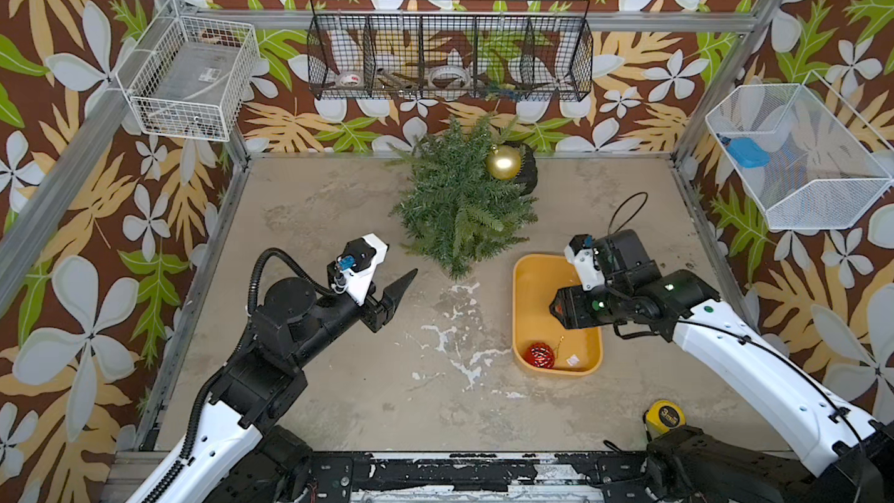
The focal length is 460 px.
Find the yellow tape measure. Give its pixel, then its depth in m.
(661, 415), 0.802 m
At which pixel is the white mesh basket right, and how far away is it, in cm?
(826, 170), 79.2 cm
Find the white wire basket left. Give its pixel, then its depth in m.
(189, 76), 0.870 m
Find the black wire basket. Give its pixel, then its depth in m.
(509, 49), 0.991 m
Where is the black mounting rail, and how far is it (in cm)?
(606, 477), 75.7 cm
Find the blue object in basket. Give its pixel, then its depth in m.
(745, 150), 0.877 m
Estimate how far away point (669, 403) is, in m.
0.82
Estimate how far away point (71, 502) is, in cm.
67.8
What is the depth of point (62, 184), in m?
0.62
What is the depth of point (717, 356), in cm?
50.9
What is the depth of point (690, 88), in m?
1.11
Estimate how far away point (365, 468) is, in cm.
76.8
